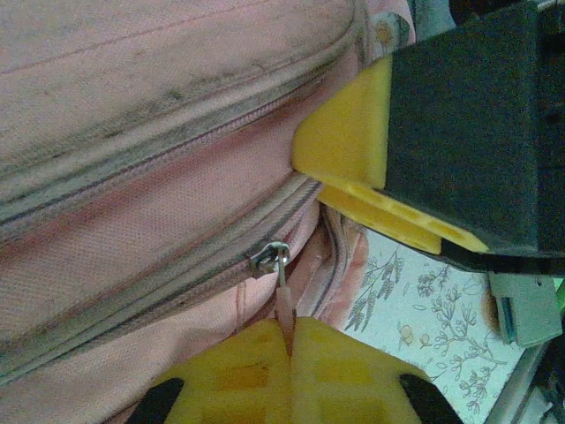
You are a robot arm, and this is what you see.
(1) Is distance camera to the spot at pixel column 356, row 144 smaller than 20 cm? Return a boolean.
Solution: True
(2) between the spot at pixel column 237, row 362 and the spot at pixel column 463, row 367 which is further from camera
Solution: Of the spot at pixel column 237, row 362 and the spot at pixel column 463, row 367, the one with the larger depth is the spot at pixel column 463, row 367.
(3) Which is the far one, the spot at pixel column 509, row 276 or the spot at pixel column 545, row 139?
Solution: Between the spot at pixel column 545, row 139 and the spot at pixel column 509, row 276, the one that lies farther from the camera is the spot at pixel column 509, row 276.
